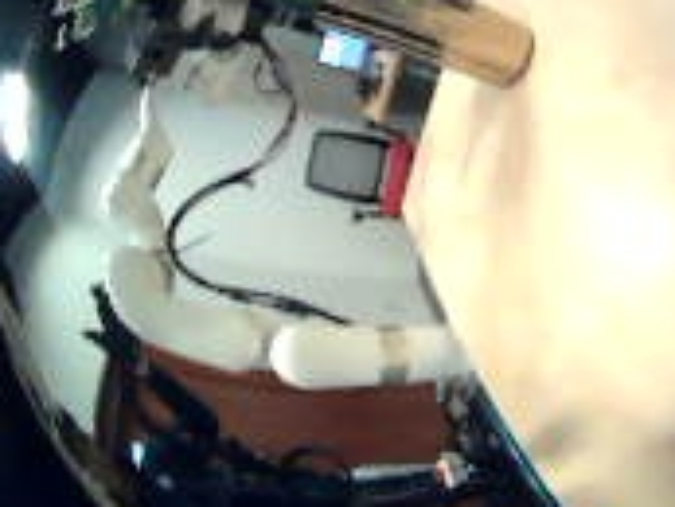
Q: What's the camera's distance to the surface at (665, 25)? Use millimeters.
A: 77 mm.
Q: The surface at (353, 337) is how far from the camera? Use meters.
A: 0.511 m.
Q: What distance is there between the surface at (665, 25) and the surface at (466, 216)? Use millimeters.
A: 388 mm.
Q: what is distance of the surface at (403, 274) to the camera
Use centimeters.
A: 253.7 cm.
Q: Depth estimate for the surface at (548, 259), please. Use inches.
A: 10.1 in.
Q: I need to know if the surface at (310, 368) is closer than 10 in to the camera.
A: No.
